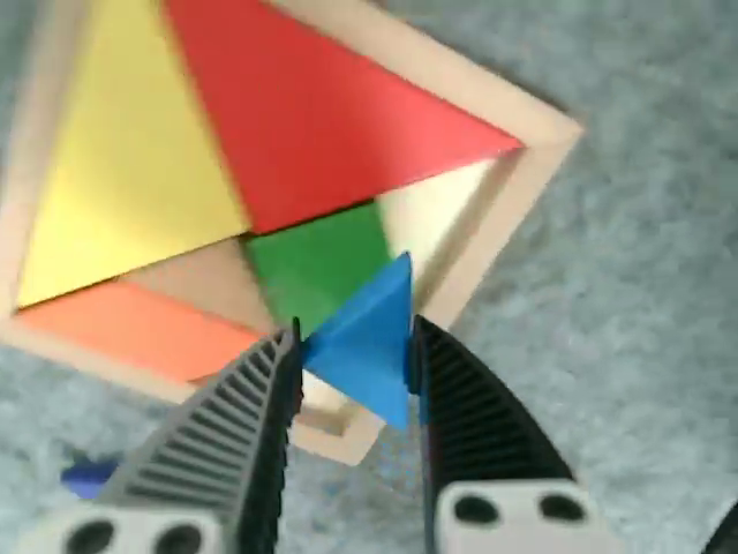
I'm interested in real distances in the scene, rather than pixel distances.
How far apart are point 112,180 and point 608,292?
137mm

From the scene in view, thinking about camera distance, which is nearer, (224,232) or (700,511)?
(224,232)

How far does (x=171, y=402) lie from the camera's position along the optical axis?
0.558 ft

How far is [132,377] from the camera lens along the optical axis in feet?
0.504

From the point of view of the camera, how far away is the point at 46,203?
13.0cm

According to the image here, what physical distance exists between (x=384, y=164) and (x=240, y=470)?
0.249 feet

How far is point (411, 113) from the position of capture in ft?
0.395

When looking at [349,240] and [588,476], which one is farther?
[588,476]

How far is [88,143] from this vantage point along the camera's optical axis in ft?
0.404

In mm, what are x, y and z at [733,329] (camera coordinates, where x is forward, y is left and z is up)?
(159, -112, -15)

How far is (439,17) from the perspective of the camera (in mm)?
119

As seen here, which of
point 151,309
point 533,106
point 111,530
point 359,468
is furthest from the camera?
point 359,468

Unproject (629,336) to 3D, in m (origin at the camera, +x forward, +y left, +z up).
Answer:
(0.160, -0.080, -0.017)

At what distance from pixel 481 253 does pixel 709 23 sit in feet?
0.242

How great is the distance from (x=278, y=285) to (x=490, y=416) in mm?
69

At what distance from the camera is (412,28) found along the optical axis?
11.3 centimetres

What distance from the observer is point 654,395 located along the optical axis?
171mm
